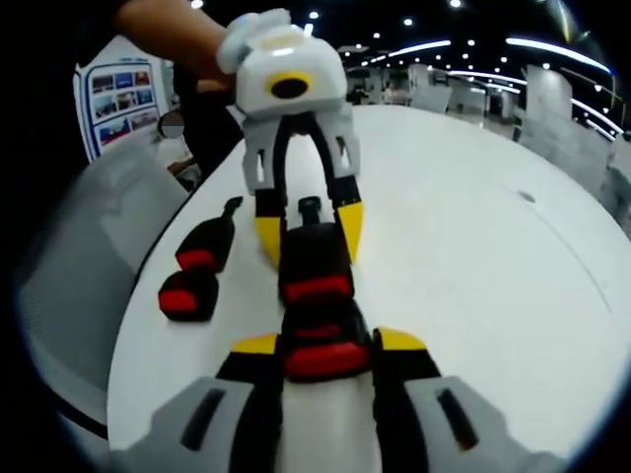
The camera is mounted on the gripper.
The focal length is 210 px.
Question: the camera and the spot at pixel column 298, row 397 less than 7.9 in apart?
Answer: yes

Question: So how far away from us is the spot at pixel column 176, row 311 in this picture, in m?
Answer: Approximately 0.130 m.

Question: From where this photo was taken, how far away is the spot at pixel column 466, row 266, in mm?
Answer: About 153 mm from the camera.

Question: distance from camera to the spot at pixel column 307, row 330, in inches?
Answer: It's roughly 4.1 in from the lens.

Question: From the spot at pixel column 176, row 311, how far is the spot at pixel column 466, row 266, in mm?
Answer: roughly 248 mm

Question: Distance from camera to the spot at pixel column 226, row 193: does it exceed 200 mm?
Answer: yes

